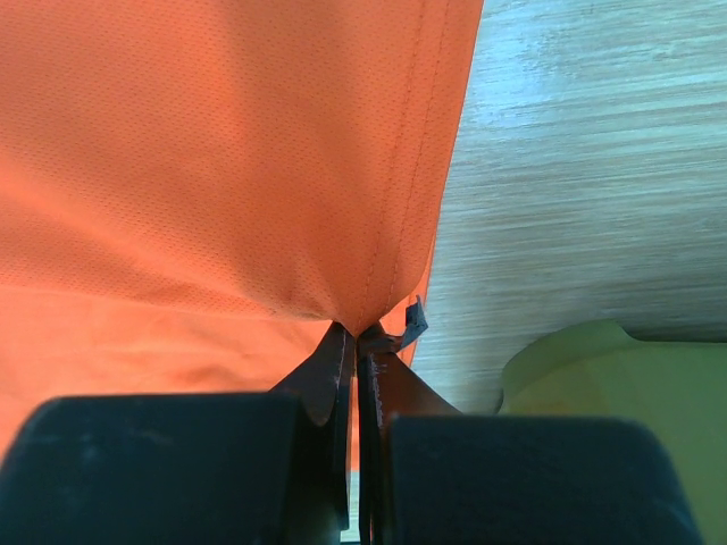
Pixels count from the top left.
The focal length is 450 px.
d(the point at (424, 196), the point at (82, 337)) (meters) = 0.191
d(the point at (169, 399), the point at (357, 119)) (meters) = 0.132
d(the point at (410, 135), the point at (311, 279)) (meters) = 0.063
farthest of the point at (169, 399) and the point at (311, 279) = point at (311, 279)
